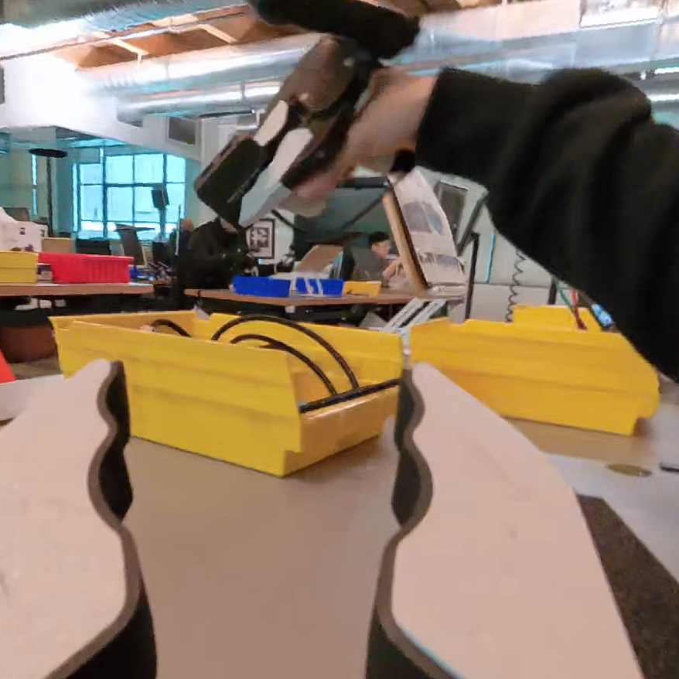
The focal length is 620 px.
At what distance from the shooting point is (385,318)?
15.846 ft

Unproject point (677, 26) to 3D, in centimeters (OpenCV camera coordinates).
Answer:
(243.9, -225.6, 539.7)

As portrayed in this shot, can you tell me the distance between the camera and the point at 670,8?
202.25 inches

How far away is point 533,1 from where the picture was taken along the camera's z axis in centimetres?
552.0

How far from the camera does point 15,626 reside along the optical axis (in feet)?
0.206

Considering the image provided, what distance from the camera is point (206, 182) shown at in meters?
0.503

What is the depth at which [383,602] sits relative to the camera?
0.072m

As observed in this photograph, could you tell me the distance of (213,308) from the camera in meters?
3.892

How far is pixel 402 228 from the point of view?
4.287ft

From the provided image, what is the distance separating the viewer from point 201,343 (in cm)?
49.6

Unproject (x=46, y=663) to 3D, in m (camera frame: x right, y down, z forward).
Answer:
(-0.032, 0.035, 0.059)
